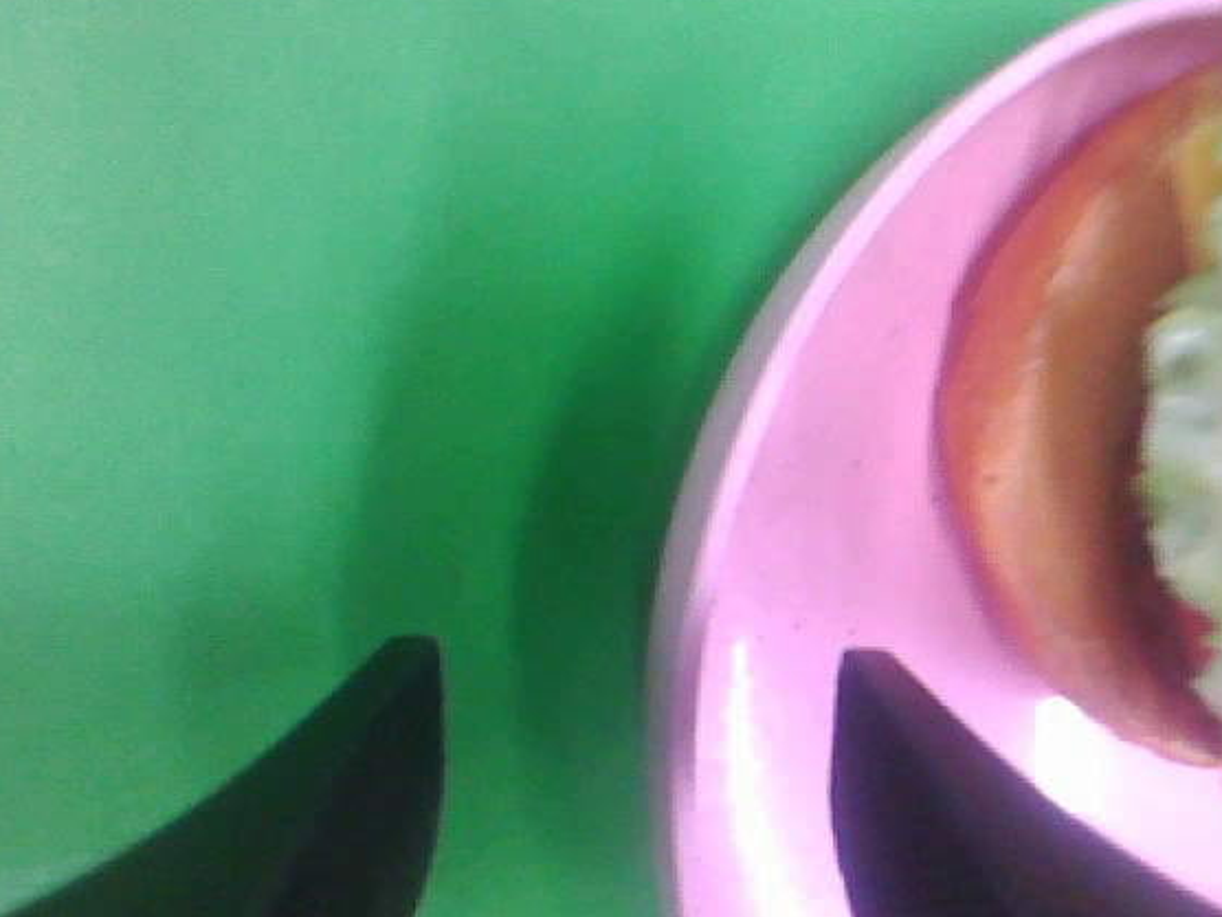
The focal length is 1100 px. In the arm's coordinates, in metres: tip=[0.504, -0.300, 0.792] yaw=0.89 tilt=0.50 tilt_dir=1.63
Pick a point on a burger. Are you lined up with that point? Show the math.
Burger: at (1176, 456)
Going straight down, the gripper lands at: (578, 672)
Offset right in the image ≈ 0.064 m
Offset up in the image ≈ 0.029 m
Image right, in the arm's axes = (cos(yaw), sin(yaw)) = (cos(0.89), sin(0.89)) = (0.629, 0.777)
Image up, in the arm's axes = (-sin(yaw), cos(yaw)) = (-0.777, 0.629)
Move = offset right × image right + offset up × image up = 0.064 × (0.629, 0.777) + 0.029 × (-0.777, 0.629) = (0.018, 0.068) m
Goal = tip + move = (0.504, -0.300) + (0.018, 0.068) = (0.522, -0.232) m
Length of the move = √(0.018² + 0.068²) = 0.070 m
Lined up (within 0.02 m)? 0.070 ≥ 0.02, so no
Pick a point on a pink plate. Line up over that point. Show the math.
Pink plate: at (792, 588)
Going straight down, the gripper lands at: (578, 672)
Offset right in the image ≈ 0.027 m
Offset up in the image ≈ 0.011 m
Image right, in the arm's axes = (cos(yaw), sin(yaw)) = (cos(0.89), sin(0.89)) = (0.629, 0.777)
Image up, in the arm's axes = (-sin(yaw), cos(yaw)) = (-0.777, 0.629)
Move = offset right × image right + offset up × image up = 0.027 × (0.629, 0.777) + 0.011 × (-0.777, 0.629) = (0.008, 0.028) m
Goal = tip + move = (0.504, -0.300) + (0.008, 0.028) = (0.512, -0.272) m
Length of the move = √(0.008² + 0.028²) = 0.029 m
Lined up before moving (within 0.02 m)? 0.029 ≥ 0.02, so no
